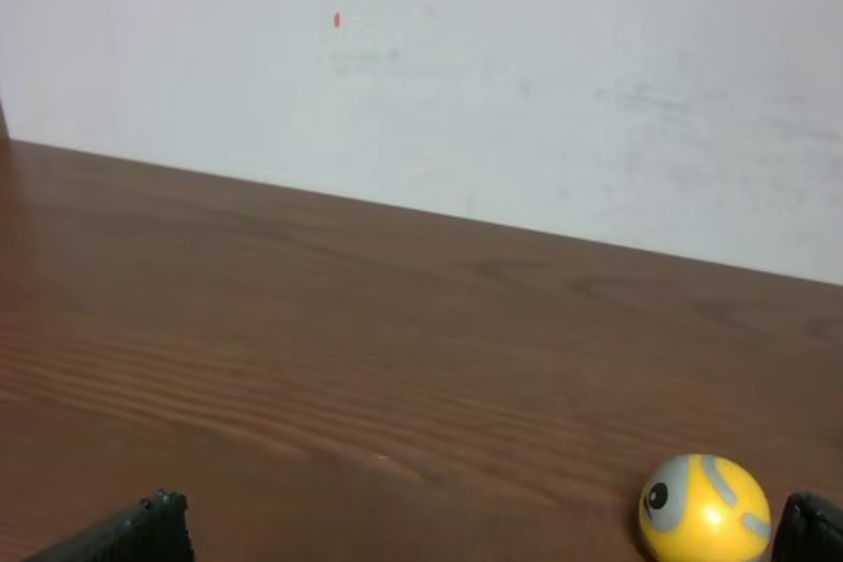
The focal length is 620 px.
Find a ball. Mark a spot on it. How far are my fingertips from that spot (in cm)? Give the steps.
Where the fingertips would meet: pixel (467, 528), depth ≈ 9.5 cm
Ball: pixel (702, 506), depth ≈ 26.4 cm
Ahead = object depth - fingertip depth = 26.4 - 9.5 = 16.9 cm
Right of the fingertips ≈ 10.0 cm
Down from the fingertips ≈ 5.1 cm
Straight-line distance = sqrt(ahead^2 + right^2 + down^2) = sqrt(16.9^2 + 10.0^2 + 5.1^2) = 20.3 cm
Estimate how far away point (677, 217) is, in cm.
59.2
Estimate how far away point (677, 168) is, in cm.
56.8
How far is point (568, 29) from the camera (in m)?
0.52
